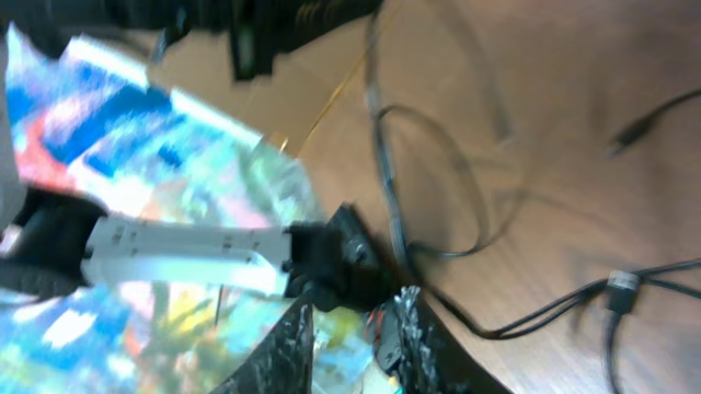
please estimate depth for the spot at [185, 311]
(in metres) Tell me briefly.
It's roughly 1.179 m from the lens.
Check: the spot at [377, 140] nearer than 0.4 m to camera?
No
What is the distance between the camera and the spot at [622, 123] (metres)? Tell me briefly.
The camera is 0.341 m from the spot at [622, 123].
Let me check the distance from the spot at [377, 140] to the spot at [547, 325]. (in metres) Tell me briefly.
Close to 0.431 m.
The spot at [547, 325] further away than the spot at [207, 220]?
No
Identify whichever of the spot at [214, 323] and the spot at [624, 255] lies farther from the camera. Tell me briefly.
The spot at [214, 323] is further.
What's the 3D distance the spot at [622, 123] to the spot at [207, 220] (metres)? Tell me briefly.
That's roughly 0.933 m.
